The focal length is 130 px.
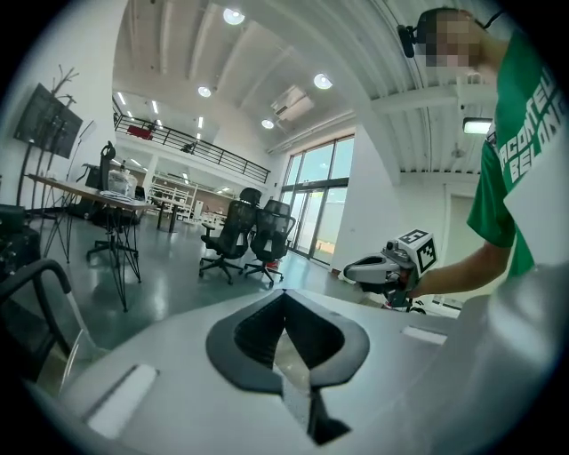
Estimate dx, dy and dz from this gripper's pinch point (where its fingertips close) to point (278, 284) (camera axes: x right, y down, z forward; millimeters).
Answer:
(-73, 840, 1771)

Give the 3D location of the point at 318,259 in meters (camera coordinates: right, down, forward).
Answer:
(1.130, 1.099, 4.106)

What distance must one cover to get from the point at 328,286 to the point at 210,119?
7640mm

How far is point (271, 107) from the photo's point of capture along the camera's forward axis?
4728mm

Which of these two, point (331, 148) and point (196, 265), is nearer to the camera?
point (196, 265)

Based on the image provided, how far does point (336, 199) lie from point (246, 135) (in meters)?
5.437

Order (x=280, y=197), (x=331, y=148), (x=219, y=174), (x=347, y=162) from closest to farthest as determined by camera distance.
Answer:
(x=347, y=162) → (x=331, y=148) → (x=219, y=174) → (x=280, y=197)

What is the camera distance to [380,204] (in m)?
2.666

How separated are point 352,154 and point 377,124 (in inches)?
113.45

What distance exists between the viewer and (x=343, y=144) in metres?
4.092

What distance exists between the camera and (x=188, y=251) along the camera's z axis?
208.4 centimetres

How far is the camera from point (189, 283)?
3.912 feet

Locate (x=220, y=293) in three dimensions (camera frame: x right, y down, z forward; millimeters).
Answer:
(-650, 726, 1241)

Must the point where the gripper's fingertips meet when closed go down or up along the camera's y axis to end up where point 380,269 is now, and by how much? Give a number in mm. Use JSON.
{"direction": "down", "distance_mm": 34}

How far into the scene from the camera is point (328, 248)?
3.915 meters

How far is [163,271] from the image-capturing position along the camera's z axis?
118.7 cm

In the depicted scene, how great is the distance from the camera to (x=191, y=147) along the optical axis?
15.184 feet

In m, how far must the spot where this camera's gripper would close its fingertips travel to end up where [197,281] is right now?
1.648

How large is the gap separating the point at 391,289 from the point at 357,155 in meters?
4.183

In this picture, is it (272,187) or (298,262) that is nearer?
(298,262)

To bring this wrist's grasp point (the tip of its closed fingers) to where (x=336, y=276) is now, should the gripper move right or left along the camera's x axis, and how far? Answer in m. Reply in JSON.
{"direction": "right", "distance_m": 1.292}

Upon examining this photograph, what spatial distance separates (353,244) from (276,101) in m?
5.539

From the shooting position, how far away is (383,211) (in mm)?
2593

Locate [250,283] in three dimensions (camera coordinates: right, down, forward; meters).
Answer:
(-0.433, 0.787, 1.660)

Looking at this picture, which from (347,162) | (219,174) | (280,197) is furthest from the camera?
(280,197)

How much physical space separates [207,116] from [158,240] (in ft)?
19.296
